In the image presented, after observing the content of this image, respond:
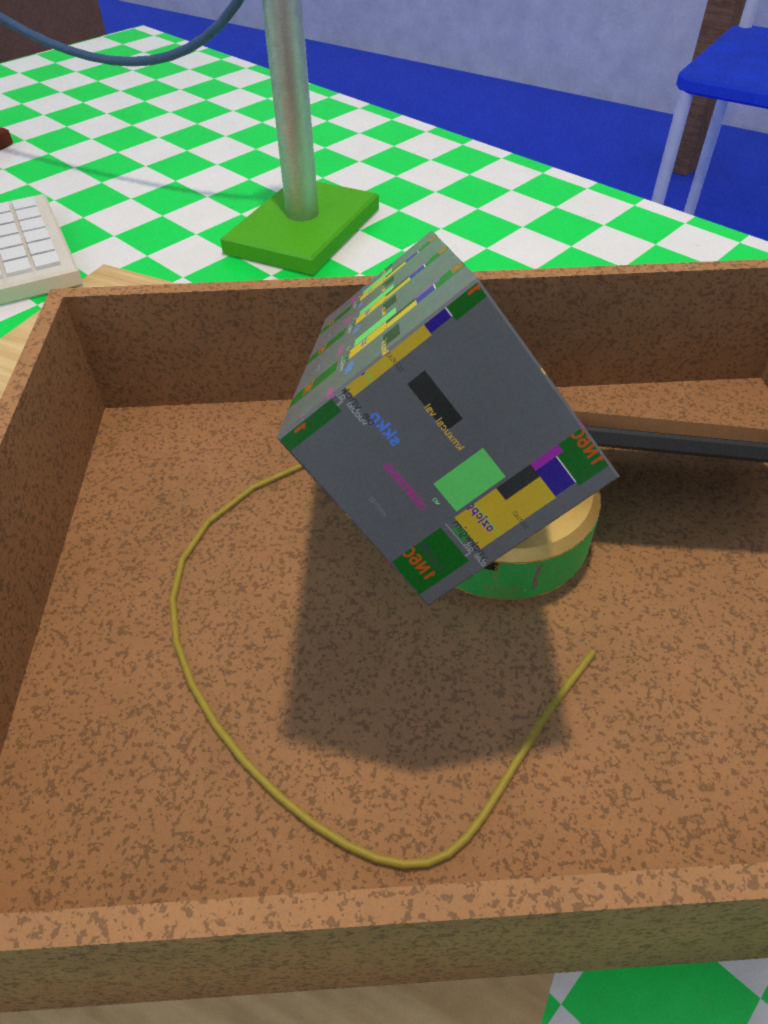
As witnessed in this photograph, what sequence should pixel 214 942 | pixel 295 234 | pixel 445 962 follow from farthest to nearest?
pixel 295 234, pixel 445 962, pixel 214 942

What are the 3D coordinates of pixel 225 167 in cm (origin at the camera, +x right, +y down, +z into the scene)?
(-13.9, -30.2, 64.8)

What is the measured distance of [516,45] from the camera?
2.696 meters

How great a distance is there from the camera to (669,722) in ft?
0.956

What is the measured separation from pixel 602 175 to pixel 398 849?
7.770 ft

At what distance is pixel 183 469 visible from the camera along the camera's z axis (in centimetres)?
39.0

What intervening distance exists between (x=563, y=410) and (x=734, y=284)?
0.817ft

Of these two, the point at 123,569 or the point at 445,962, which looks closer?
the point at 445,962

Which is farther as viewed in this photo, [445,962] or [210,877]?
[210,877]

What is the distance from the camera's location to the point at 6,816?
0.885 feet

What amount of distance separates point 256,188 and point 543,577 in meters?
0.460

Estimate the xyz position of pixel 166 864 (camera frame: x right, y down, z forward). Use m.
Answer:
(-0.076, 0.123, 0.258)

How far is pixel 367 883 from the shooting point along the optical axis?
253 millimetres

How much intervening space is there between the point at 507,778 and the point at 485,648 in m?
0.058

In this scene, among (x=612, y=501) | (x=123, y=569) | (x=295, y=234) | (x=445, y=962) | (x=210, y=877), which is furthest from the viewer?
(x=295, y=234)

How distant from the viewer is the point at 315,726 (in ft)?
0.958

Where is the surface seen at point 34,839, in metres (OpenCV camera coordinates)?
(-0.125, 0.117, 0.264)

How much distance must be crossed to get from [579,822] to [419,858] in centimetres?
5.9

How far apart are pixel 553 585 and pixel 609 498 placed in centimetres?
7.2

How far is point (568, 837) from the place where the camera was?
0.861 feet

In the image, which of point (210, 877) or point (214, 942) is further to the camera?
point (210, 877)

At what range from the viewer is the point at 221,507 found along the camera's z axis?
371 millimetres

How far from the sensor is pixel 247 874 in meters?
0.256
